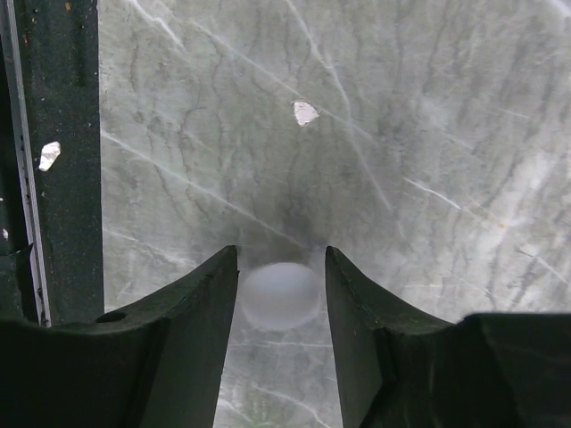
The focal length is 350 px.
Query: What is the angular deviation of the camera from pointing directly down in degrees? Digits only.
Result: 27
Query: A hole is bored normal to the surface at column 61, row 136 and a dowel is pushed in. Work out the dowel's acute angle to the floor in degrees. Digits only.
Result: 87
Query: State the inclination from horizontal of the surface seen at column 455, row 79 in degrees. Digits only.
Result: 0
